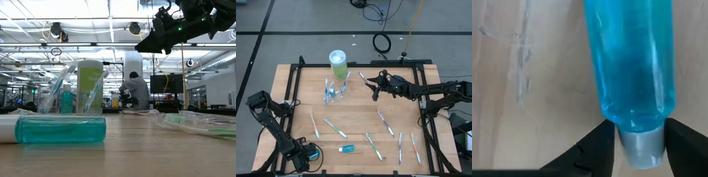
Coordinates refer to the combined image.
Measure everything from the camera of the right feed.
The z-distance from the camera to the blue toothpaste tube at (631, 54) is 8cm.
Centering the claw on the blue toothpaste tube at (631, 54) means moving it 1cm to the left and 4cm up.
